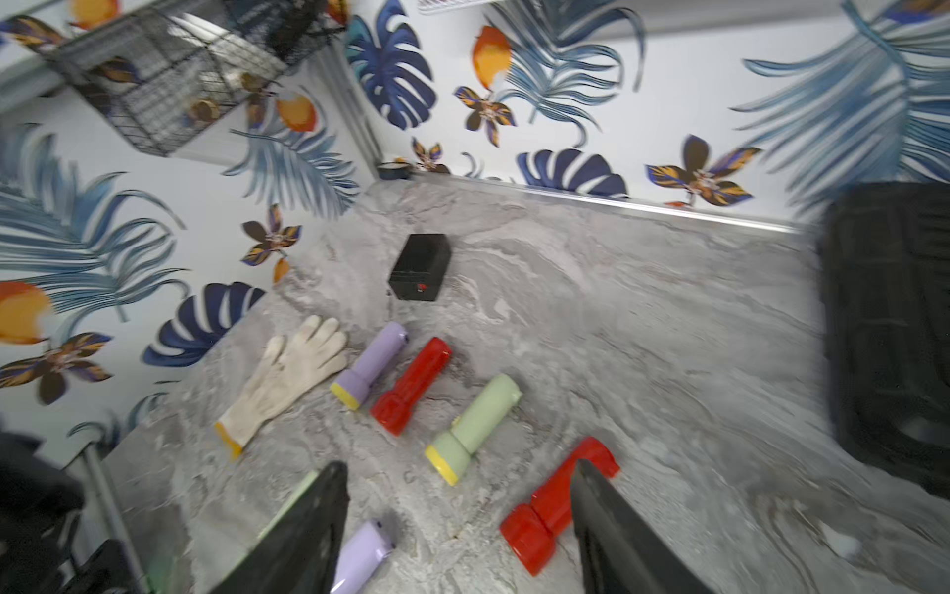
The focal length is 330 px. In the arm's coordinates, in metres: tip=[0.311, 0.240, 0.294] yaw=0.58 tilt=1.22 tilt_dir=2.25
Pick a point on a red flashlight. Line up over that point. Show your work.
Red flashlight: pixel (391, 411)
Spot straight below the gripper: (539, 570)
Error right in the picture ~ -0.151 m
Error up in the picture ~ 0.141 m
Picture right, in the arm's axes = (cos(yaw), sin(yaw)) = (cos(0.58), sin(0.58)) = (0.836, 0.548)
Picture up, in the arm's axes = (-sin(yaw), cos(yaw)) = (-0.548, 0.836)
Move = error right * picture right + error up * picture up = -0.151 * (0.836, 0.548) + 0.141 * (-0.548, 0.836) = (-0.204, 0.035) m
Goal = tip + move = (0.311, 0.240) + (-0.204, 0.035) = (0.107, 0.275) m
Distance to move = sqrt((-0.204)**2 + 0.035**2) = 0.207 m
Lined up before moving (within 0.02 m)? 0.207 >= 0.02, so no
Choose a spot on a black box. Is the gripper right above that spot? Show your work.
Black box: pixel (420, 267)
Spot straight below the gripper: (539, 570)
Error right in the picture ~ -0.125 m
Error up in the picture ~ 0.344 m
Picture right, in the arm's axes = (cos(yaw), sin(yaw)) = (cos(0.58), sin(0.58)) = (0.836, 0.548)
Picture up, in the arm's axes = (-sin(yaw), cos(yaw)) = (-0.548, 0.836)
Move = error right * picture right + error up * picture up = -0.125 * (0.836, 0.548) + 0.344 * (-0.548, 0.836) = (-0.293, 0.219) m
Goal = tip + move = (0.311, 0.240) + (-0.293, 0.219) = (0.018, 0.459) m
Distance to move = sqrt((-0.293)**2 + 0.219**2) = 0.366 m
Lined up (within 0.02 m)? 0.366 >= 0.02, so no
